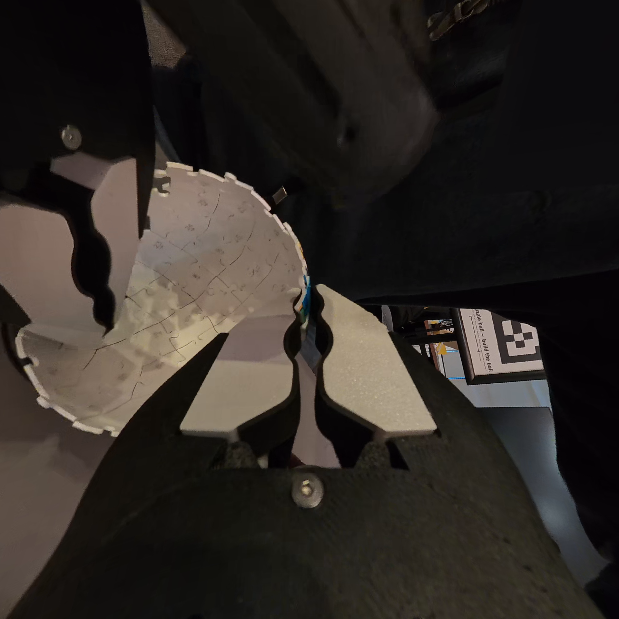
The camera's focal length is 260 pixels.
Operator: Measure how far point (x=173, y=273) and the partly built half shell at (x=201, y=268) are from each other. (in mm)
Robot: About 19 mm apart.
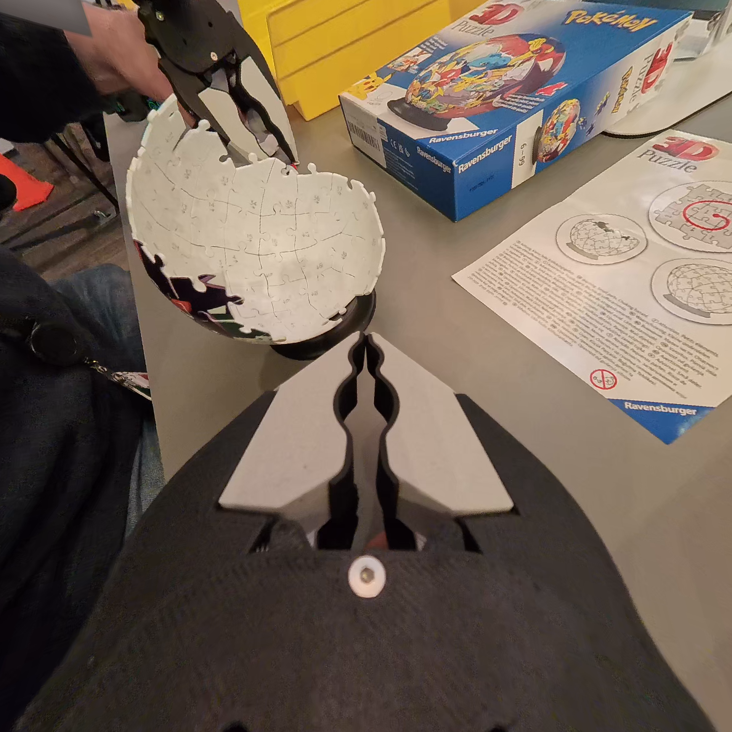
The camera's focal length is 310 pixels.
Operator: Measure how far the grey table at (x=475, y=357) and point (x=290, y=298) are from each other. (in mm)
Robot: About 127 mm apart.
